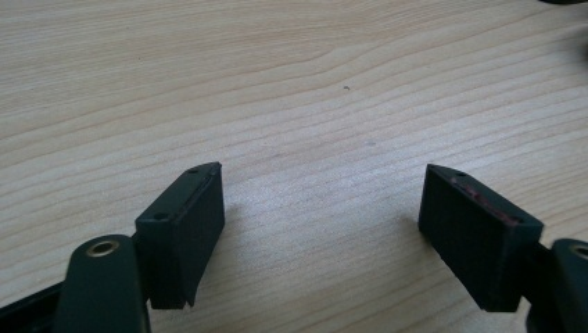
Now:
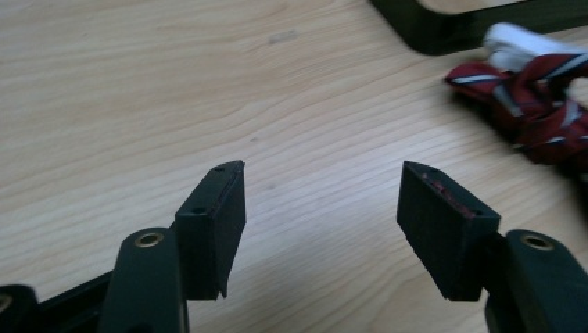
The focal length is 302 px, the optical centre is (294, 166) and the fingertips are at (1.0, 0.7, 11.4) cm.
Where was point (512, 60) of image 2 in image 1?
out of view
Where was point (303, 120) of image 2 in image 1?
[403, 69]
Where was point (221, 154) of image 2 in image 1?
[307, 102]
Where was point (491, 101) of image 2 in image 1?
out of view
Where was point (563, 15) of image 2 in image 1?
out of view
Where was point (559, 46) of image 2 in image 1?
out of view
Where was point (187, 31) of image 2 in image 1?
out of view
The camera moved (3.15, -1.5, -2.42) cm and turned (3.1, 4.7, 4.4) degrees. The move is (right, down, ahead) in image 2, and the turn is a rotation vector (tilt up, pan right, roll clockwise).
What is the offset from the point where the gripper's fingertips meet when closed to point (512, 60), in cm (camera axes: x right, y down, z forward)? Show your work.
Same point in image 1: out of view, so can't triangulate
Depth by eye ≈ 18.0 cm
Right of the camera ≈ 13.2 cm
Down from the camera ≈ -6.4 cm
Offset = (right, down, depth) - fingertips = (13.2, -6.4, 18.0) - (1.0, 0.7, 11.4) = (12.2, -7.1, 6.6) cm
Between the fingers? no
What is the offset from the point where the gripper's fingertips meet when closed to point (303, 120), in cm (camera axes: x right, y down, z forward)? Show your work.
Same point in image 1: (403, 69)
Lens distortion: small
Corrected for the turn = (403, 69) rotated by (-3.1, -4.7, -4.4) degrees = (368, 82)
Parallax in x = 368 - 303 = 65 px
Pixels from centre = 368 - 294 = 74 px
Depth = (focal length * move right - pixels from centre * move ahead) / parallax = (302 * 3.15 - 74 * (-2.42)) / 65 = (951.3 - (-179.08)) / 65 = 1130.38 / 65 = 17.4 cm
Right of the camera = (x - centre x) * depth / focal length = (303 - 294) * 17.4 / 302 = 0.5 cm
Down from the camera = (y - centre y) * depth / focal length = (120 - 166) * 17.4 / 302 = -2.7 cm
Offset = (right, down, depth) - fingertips = (0.5, -2.7, 17.4) - (1.0, 0.7, 11.4) = (-0.5, -3.4, 6.0) cm
Between the fingers? no
